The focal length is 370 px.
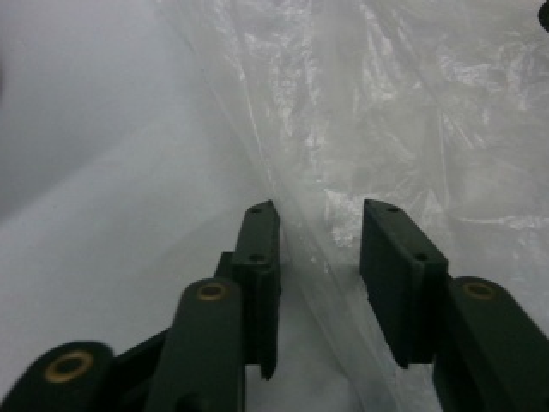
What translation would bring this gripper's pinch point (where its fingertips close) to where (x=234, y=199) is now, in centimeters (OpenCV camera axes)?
(-2.8, -1.0, 0.7)

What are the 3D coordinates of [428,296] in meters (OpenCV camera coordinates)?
(0.029, 0.017, 0.069)

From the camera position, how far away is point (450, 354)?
0.210 feet

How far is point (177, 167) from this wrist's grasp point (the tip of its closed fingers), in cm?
5.2

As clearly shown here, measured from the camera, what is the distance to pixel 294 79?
0.379ft

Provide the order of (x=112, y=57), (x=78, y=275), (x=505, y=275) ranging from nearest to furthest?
(x=505, y=275)
(x=78, y=275)
(x=112, y=57)

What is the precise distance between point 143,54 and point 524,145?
0.430 ft

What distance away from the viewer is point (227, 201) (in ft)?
0.393

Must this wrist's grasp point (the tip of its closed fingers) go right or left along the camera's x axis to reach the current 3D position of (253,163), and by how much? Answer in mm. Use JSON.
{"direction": "left", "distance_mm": 21}

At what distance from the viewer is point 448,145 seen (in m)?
0.105

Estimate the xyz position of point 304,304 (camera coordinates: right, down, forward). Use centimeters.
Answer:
(0.8, 2.5, 9.4)

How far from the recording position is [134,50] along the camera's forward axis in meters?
0.139

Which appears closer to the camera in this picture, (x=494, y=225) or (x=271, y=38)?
(x=494, y=225)

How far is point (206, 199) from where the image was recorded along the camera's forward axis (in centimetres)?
12.0

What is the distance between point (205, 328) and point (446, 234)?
6.9cm

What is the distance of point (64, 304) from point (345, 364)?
0.083m

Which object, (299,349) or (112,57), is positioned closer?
(299,349)

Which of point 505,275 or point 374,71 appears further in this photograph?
point 374,71

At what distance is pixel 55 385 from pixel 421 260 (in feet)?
0.205

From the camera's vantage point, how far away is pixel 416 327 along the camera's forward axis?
7.0cm

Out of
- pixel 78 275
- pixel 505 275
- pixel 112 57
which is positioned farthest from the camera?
pixel 112 57

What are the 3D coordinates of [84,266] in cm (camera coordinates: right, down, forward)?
(-5.8, 1.9, 11.6)

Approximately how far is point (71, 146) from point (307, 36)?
87 mm

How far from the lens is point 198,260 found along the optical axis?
11.5cm

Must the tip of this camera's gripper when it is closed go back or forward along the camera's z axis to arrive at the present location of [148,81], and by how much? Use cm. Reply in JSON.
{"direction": "forward", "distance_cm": 2.2}

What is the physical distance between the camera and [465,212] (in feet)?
0.321

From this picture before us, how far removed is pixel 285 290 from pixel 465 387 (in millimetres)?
47
